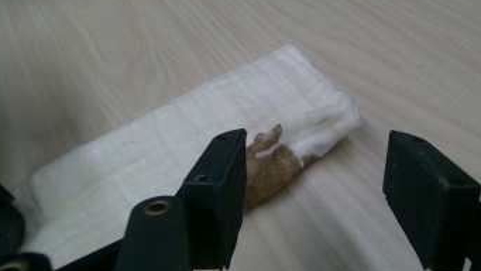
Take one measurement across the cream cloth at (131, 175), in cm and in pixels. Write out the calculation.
Actual size ≈ 16.5 cm
Edges: (27, 229), (324, 77)
Size in pixels = sqrt((324 - 27)^2 + (229 - 77)^2) = 334 px
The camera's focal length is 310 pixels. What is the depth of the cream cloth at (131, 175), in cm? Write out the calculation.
Distance from the camera = focal length * actual size / size in pixels = 310 * 16.5 / 334 = 15.3 cm
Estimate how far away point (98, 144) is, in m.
0.166
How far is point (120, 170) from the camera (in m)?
0.157
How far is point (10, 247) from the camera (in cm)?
12.7
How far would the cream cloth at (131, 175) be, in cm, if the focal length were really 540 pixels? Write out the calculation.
Distance from the camera = focal length * actual size / size in pixels = 540 * 16.5 / 334 = 26.7 cm
